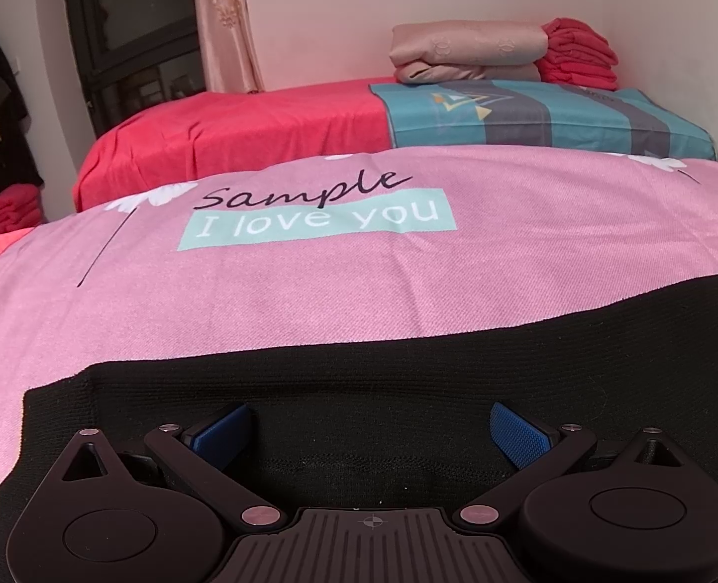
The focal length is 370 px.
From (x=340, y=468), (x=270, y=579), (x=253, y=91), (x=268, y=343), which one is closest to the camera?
(x=270, y=579)

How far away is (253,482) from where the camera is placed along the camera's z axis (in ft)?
0.375

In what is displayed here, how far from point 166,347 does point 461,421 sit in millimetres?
150

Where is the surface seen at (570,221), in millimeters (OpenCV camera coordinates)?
(150, -52, 232)

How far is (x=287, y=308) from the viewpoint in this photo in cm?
19.5

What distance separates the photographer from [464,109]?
0.675 metres

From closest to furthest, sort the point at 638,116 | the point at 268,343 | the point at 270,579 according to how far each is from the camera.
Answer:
the point at 270,579
the point at 268,343
the point at 638,116

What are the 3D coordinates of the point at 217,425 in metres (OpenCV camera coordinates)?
(-0.045, 0.041, 0.105)

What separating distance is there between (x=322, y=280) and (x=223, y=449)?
0.120 meters

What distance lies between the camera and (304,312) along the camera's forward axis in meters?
0.192

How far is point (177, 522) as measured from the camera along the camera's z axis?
0.171 ft

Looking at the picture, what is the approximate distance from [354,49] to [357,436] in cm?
132.9

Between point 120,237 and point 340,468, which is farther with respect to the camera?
point 120,237

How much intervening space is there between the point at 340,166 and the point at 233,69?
1168mm

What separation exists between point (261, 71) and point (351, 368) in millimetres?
1351

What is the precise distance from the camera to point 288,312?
193 millimetres

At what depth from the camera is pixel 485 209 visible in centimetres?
24.9

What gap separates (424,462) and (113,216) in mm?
353

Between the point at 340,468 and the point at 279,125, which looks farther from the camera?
the point at 279,125

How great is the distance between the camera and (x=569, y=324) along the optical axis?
0.517 ft

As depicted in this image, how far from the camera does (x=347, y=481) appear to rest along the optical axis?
114 mm

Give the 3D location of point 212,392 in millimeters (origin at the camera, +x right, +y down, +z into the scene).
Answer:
(-58, 39, 134)
